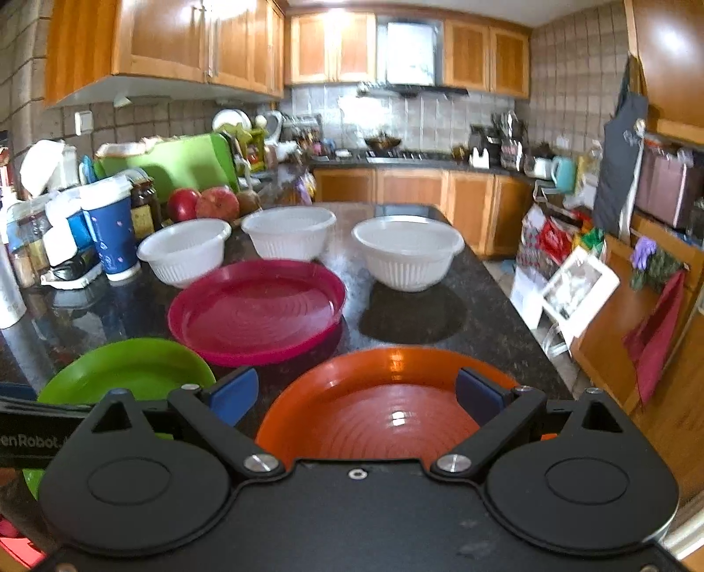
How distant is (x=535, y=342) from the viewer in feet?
0.947

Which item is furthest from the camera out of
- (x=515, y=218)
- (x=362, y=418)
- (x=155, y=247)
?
(x=515, y=218)

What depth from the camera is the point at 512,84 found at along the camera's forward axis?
227.0 centimetres

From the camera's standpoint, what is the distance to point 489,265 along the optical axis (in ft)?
9.180

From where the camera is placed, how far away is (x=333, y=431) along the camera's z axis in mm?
198

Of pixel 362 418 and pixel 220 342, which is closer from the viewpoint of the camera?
pixel 362 418

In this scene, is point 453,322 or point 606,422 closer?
point 606,422

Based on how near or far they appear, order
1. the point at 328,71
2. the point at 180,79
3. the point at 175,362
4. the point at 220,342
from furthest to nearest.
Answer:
the point at 328,71
the point at 180,79
the point at 220,342
the point at 175,362

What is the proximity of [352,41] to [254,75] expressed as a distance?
3.628 ft

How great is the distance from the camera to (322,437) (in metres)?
0.193

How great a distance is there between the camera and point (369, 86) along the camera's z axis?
2.266 meters

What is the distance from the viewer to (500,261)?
2857 mm

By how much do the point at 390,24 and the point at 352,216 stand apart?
2.551m

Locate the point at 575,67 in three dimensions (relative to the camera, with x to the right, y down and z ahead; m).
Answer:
(1.553, -1.614, 1.573)

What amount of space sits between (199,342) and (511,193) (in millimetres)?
2818

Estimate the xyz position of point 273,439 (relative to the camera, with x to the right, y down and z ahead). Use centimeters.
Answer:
(-5.0, 8.5, 17.0)

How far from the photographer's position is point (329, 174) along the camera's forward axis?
2491mm

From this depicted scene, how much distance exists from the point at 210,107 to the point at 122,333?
80.82 inches

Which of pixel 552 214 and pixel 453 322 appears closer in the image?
pixel 453 322

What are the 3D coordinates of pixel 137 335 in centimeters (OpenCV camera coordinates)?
(-24.3, 4.9, 29.4)

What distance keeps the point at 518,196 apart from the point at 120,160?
2.808 metres

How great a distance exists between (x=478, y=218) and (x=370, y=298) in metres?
2.601

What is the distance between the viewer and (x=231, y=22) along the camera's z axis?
113.3cm
